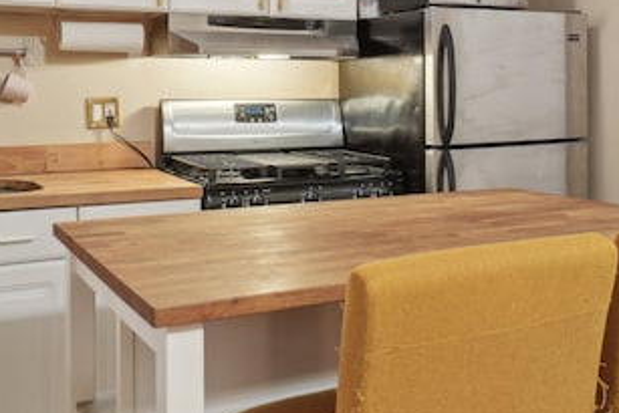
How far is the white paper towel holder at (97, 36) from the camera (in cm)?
299.4
